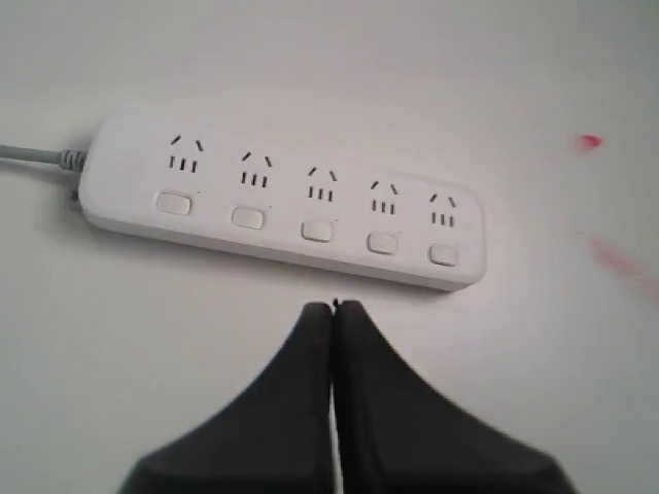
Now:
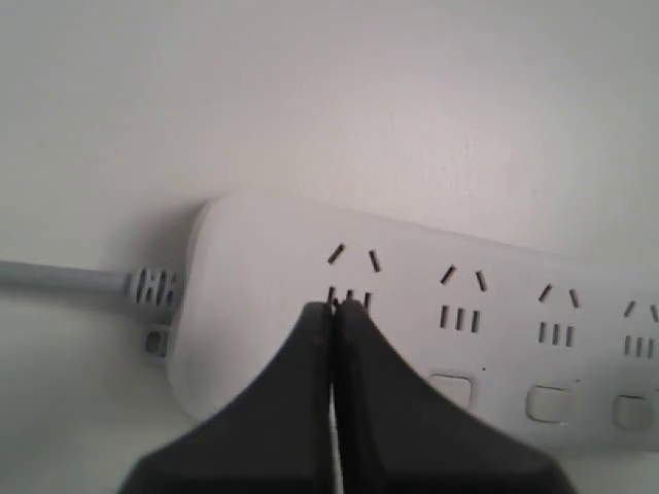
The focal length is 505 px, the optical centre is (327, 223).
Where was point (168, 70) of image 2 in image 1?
[94, 66]
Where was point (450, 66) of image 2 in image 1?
[266, 68]
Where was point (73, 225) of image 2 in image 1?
[35, 138]
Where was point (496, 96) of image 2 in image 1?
[297, 84]
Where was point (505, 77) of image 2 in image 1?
[302, 75]
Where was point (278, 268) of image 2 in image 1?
[140, 144]
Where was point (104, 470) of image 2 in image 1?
[40, 267]
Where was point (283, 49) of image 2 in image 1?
[161, 58]
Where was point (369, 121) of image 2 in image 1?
[214, 95]
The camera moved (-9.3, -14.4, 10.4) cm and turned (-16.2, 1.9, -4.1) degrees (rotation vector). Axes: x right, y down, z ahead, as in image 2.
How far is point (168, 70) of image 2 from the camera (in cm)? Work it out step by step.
Same point in image 1: (94, 66)
Lens distortion: small
Without the rotation = (94, 66) rotated by (16.2, -1.9, 4.1) degrees = (55, -137)
Parallax in y = -137 − 70 = -207 px
Pixels from centre = -137 − 223 = -360 px
Depth = (focal length × move down − pixels from centre × move ahead) ÷ parallax = (505 × (-14.4) − (-360) × 10.4) ÷ (-207) = (-7272 − (-3744)) ÷ (-207) = -3528 ÷ (-207) = 17.0 cm
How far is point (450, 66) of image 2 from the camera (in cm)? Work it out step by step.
Same point in image 1: (266, 68)
Lens distortion: small
Without the rotation = (266, 68) rotated by (16.2, -1.9, 4.1) degrees = (257, -115)
Parallax in x = 257 − 450 = -193 px
Pixels from centre = 257 − 327 = -70 px
Depth = (focal length × move right − pixels from centre × move ahead) ÷ parallax = (505 × (-9.3) − (-70) × 10.4) ÷ (-193) = (-4696.5 − (-728)) ÷ (-193) = -3968.5 ÷ (-193) = 20.6 cm
